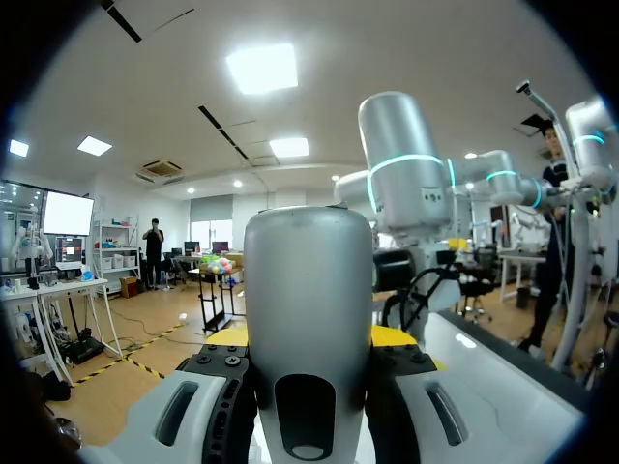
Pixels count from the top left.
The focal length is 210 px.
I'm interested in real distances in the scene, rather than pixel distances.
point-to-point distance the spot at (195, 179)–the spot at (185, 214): 1.72 m
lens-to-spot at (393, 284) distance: 0.20 m
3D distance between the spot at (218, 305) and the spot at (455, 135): 4.61 m
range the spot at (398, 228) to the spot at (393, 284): 0.06 m
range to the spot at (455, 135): 2.38 m
